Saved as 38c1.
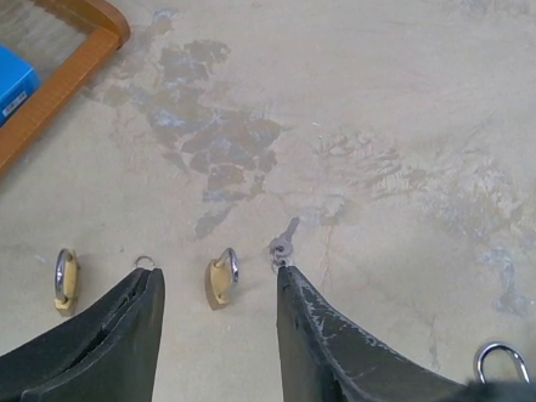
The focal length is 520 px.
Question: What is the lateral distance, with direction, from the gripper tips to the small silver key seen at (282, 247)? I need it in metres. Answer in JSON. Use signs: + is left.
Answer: {"left_m": -0.035}

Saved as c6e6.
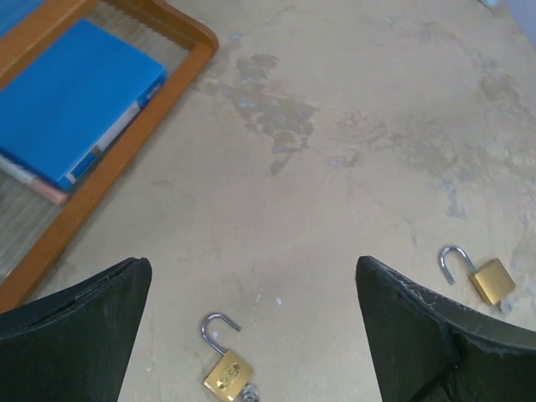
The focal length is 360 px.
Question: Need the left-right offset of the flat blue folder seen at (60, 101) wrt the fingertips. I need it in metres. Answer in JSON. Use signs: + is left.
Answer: {"left_m": 0.191}

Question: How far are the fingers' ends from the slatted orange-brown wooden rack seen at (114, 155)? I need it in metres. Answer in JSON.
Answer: {"result_m": 0.258}

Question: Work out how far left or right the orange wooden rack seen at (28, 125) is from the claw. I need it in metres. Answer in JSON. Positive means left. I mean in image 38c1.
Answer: {"left_m": 0.140}

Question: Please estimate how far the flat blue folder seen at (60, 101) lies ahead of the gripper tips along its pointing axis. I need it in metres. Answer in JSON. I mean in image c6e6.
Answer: {"result_m": 0.220}

